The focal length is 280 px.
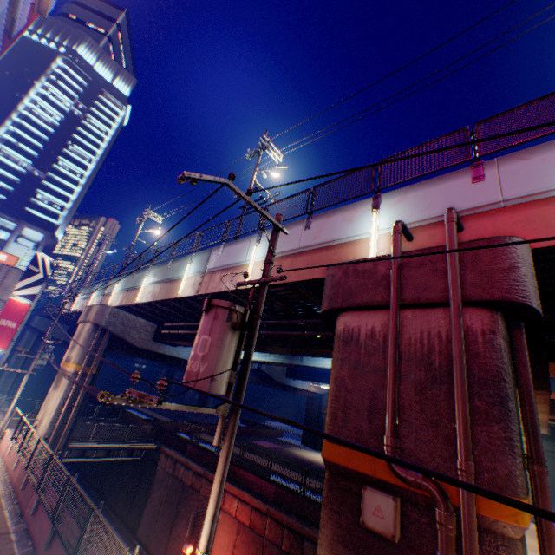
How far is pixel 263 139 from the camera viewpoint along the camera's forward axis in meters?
16.8

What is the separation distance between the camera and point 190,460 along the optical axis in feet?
66.5

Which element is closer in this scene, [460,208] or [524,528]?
[524,528]

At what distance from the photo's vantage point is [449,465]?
4.37 metres

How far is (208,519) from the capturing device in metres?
4.74

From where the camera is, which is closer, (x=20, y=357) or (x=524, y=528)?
(x=524, y=528)

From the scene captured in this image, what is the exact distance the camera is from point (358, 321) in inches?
251

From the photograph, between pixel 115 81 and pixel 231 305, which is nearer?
pixel 231 305

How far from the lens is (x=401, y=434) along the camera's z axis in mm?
4957

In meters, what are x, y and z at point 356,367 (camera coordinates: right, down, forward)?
(1.71, 1.93, 5.97)

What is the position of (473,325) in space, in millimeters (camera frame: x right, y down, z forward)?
(3488, 858, 4949)

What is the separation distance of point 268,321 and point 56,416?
49.5 ft

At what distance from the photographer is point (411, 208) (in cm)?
755

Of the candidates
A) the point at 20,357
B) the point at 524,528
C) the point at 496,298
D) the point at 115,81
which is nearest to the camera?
the point at 524,528

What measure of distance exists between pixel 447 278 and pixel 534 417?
2.54m

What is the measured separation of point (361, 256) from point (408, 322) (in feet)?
9.21

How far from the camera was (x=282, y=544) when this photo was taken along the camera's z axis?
554 inches

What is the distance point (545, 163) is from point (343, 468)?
24.8 ft

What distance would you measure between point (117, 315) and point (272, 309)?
12990mm

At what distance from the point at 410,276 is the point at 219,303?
404cm

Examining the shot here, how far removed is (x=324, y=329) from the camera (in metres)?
11.9

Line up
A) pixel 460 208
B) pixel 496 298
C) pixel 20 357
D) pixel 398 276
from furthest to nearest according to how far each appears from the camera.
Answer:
pixel 20 357 > pixel 460 208 > pixel 398 276 > pixel 496 298

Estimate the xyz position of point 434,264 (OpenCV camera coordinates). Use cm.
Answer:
(325, -28, 573)
